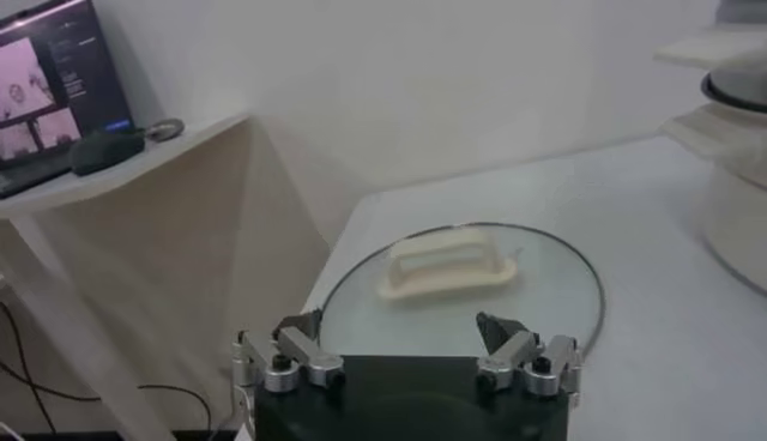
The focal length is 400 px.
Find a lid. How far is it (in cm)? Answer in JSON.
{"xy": [376, 324], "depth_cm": 39.5}
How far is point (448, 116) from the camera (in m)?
0.651
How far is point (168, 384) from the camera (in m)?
1.157
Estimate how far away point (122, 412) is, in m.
0.969
